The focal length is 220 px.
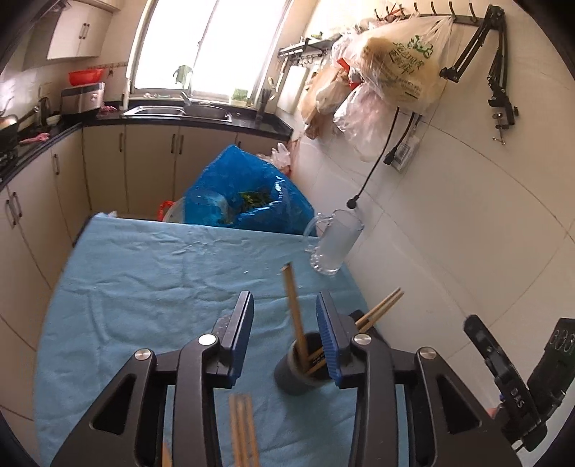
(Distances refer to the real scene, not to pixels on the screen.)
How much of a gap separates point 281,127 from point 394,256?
1.263m

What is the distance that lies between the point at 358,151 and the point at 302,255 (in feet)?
1.190

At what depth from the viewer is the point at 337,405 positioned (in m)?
0.297

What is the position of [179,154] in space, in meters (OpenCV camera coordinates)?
(-0.667, -0.544, 1.203)

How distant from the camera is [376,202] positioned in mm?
651

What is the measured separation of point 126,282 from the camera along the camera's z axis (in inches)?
13.41

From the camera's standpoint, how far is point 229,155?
69.5 centimetres

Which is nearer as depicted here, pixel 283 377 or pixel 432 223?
pixel 283 377

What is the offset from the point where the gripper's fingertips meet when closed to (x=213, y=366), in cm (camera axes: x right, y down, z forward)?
(-2.6, 1.1, -6.3)

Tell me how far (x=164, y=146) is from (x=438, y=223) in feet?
4.683

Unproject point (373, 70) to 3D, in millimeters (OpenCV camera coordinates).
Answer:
(215, -415, 387)

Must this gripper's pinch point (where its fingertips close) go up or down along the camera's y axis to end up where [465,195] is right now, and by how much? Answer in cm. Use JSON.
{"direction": "up", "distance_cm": 13.7}

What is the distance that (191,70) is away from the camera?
1.153 meters

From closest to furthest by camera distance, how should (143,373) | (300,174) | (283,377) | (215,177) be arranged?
1. (143,373)
2. (283,377)
3. (215,177)
4. (300,174)

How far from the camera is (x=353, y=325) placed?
0.089 m

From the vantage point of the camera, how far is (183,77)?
112.4 cm

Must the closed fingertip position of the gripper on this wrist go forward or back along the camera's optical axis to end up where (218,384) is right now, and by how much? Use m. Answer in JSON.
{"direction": "back", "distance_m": 0.065}

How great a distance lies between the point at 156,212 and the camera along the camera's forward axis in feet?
4.653

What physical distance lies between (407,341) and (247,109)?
187.9 cm

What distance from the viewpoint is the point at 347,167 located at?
79.1 centimetres

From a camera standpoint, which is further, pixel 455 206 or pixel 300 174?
pixel 300 174

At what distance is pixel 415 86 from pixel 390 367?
0.570m

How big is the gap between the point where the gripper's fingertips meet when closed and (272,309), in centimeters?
31.0

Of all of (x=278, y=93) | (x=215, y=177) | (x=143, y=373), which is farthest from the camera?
(x=278, y=93)

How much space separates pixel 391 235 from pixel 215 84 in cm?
179.0

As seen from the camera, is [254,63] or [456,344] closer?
[456,344]

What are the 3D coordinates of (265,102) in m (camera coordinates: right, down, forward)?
(-0.160, -1.111, 1.520)
